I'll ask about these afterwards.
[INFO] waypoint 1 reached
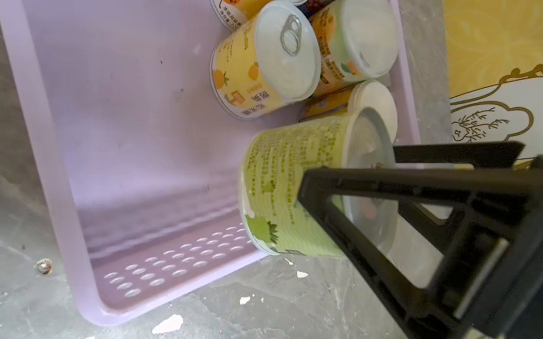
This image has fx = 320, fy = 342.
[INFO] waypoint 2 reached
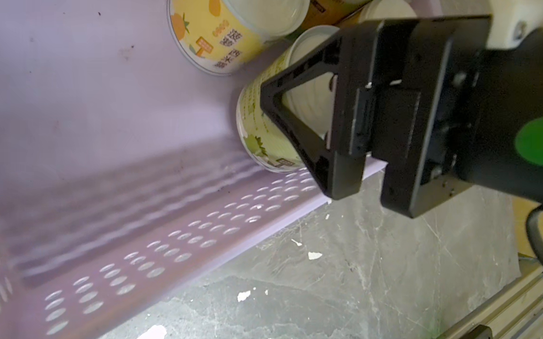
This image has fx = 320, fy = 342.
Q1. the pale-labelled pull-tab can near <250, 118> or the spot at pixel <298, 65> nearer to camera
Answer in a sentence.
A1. Comparing how far the pale-labelled pull-tab can near <250, 118> and the spot at pixel <298, 65> are from the camera, the nearer is the spot at pixel <298, 65>.

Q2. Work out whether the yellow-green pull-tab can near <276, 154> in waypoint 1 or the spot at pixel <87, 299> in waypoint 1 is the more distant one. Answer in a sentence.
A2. Of the pair the yellow-green pull-tab can near <276, 154> in waypoint 1 and the spot at pixel <87, 299> in waypoint 1, the one farther out is the yellow-green pull-tab can near <276, 154> in waypoint 1.

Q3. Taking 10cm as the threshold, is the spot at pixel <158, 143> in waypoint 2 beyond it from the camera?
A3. Yes.

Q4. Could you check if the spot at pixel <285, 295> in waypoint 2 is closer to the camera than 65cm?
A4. Yes.

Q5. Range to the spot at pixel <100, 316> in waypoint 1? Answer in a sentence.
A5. The distance from the camera to the spot at pixel <100, 316> in waypoint 1 comes out to 13.5cm.

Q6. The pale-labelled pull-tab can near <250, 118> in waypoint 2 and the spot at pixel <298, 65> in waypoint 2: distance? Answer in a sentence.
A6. The pale-labelled pull-tab can near <250, 118> in waypoint 2 and the spot at pixel <298, 65> in waypoint 2 sit about 6.6cm from each other.

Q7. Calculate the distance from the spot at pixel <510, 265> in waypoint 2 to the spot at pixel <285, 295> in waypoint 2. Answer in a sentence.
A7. A straight line from the spot at pixel <510, 265> in waypoint 2 to the spot at pixel <285, 295> in waypoint 2 would be 41.7cm long.

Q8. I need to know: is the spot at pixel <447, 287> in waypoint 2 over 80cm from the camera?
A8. No.

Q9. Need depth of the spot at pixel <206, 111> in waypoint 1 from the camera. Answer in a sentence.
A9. From the lens, the spot at pixel <206, 111> in waypoint 1 is about 28.6cm away.

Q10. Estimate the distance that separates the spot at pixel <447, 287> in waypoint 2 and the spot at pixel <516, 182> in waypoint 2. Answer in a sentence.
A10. The vector from the spot at pixel <447, 287> in waypoint 2 to the spot at pixel <516, 182> in waypoint 2 has a length of 33.6cm.

